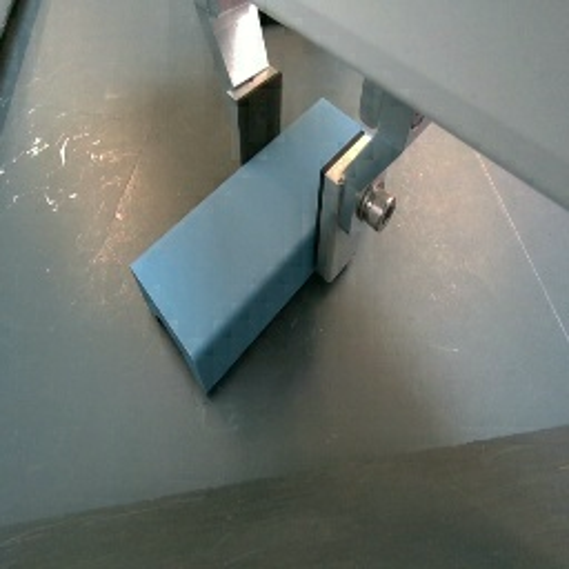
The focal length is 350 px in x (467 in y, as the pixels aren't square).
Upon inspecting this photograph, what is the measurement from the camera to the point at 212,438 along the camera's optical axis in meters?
0.117

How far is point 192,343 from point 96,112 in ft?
0.446

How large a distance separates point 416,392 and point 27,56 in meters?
0.252

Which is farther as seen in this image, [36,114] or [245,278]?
[36,114]

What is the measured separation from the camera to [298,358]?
13.0cm

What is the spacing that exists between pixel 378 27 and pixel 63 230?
146 mm

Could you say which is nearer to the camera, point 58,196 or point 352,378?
point 352,378

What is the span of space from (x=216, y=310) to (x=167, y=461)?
4.2 cm

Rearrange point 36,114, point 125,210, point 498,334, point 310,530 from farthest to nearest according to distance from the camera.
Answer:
point 36,114
point 125,210
point 498,334
point 310,530

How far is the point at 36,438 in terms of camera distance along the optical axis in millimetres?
117

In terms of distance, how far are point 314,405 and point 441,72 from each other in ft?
0.289

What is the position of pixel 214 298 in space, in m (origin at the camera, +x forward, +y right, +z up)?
(0.111, -0.020, -0.003)

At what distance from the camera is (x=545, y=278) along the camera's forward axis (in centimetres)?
14.5

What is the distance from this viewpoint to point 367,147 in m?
0.105

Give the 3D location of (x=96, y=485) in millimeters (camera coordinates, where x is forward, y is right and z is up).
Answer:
(111, -59, -49)

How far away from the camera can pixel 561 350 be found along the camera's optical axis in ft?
0.433

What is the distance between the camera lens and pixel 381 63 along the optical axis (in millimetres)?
66

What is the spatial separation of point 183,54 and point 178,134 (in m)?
0.054

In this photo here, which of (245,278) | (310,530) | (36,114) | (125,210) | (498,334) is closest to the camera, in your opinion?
(310,530)

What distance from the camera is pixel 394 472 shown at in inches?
4.10

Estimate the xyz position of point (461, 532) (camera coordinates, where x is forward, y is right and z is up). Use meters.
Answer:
(0.082, 0.044, -0.044)

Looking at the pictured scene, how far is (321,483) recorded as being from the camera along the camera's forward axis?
0.337ft
